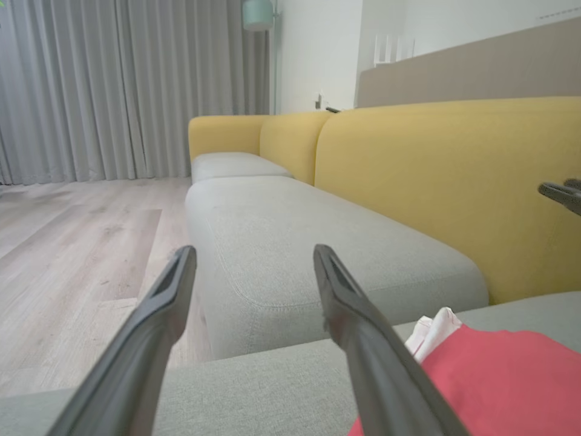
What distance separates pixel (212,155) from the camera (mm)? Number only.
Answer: 2287
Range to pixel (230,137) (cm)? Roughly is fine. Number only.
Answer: 260
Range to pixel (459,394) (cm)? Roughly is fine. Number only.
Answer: 25
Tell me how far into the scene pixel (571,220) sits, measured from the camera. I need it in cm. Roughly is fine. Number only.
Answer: 59
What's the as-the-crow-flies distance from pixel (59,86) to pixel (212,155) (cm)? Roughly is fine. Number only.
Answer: 195
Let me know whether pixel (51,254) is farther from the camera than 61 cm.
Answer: yep
